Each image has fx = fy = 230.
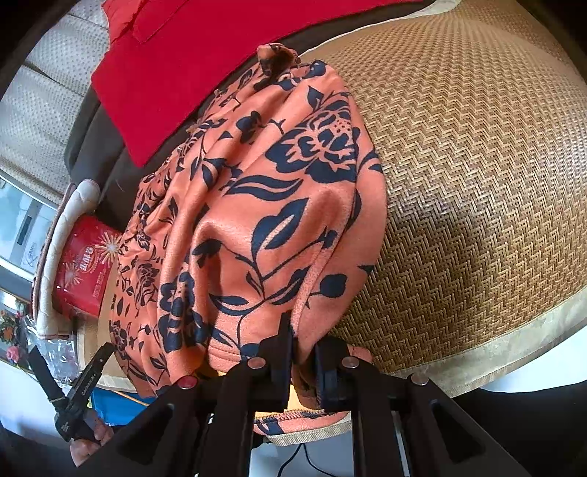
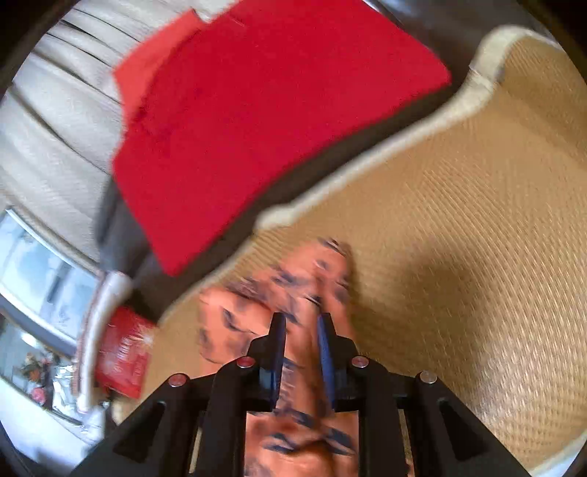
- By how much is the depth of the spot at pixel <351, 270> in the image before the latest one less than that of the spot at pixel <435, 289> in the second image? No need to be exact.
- 6 cm
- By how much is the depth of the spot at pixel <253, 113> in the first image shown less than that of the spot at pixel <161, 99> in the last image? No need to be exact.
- 26 cm
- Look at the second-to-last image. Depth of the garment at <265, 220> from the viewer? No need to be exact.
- approximately 11 cm
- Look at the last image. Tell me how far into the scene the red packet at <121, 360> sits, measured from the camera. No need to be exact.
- approximately 51 cm
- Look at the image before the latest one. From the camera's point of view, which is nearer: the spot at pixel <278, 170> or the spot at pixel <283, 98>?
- the spot at pixel <278, 170>
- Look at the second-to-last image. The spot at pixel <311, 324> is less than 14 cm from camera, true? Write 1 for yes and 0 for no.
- 1
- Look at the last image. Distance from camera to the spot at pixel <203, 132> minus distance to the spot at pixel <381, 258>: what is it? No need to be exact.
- approximately 20 cm
